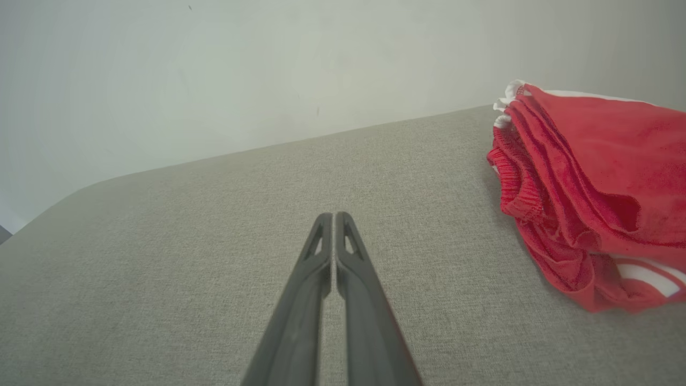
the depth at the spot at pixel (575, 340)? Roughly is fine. about 0.14 m
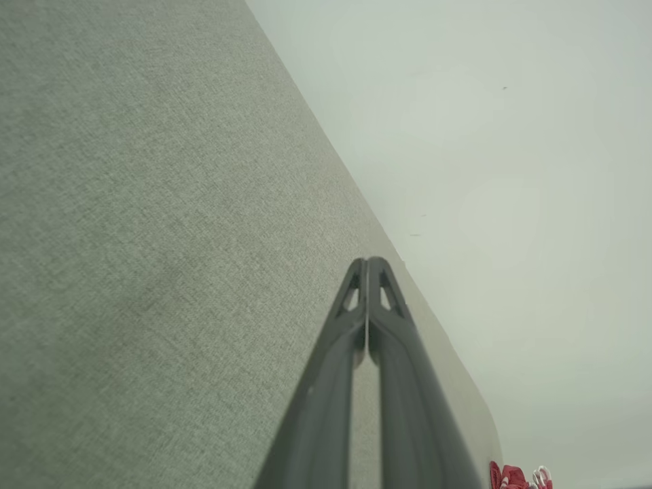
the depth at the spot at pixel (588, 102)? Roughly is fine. about 0.47 m
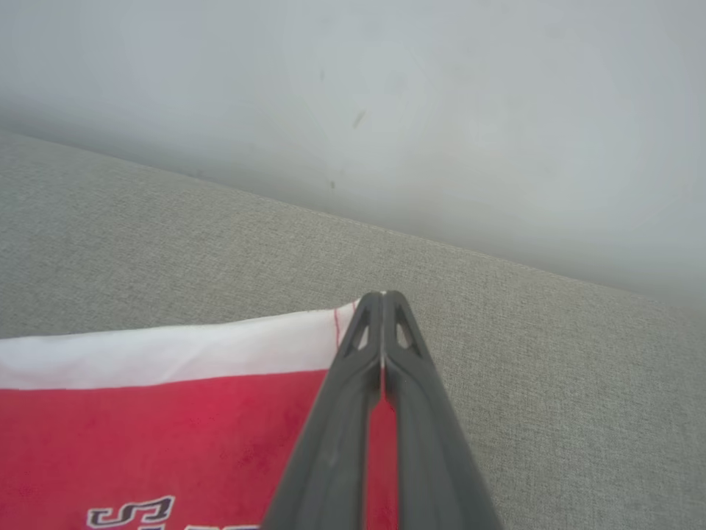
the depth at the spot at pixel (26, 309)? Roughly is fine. about 0.21 m
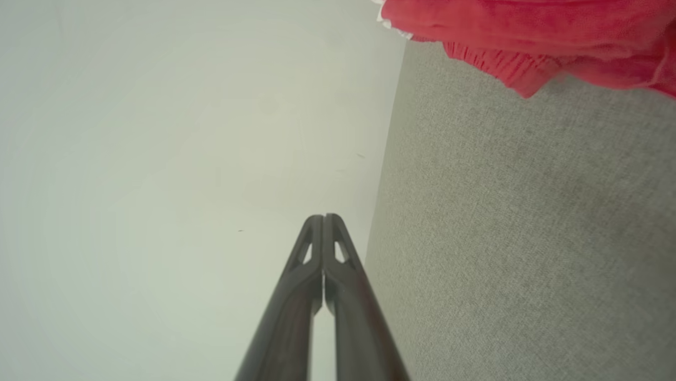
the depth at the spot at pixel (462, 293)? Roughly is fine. about 0.21 m
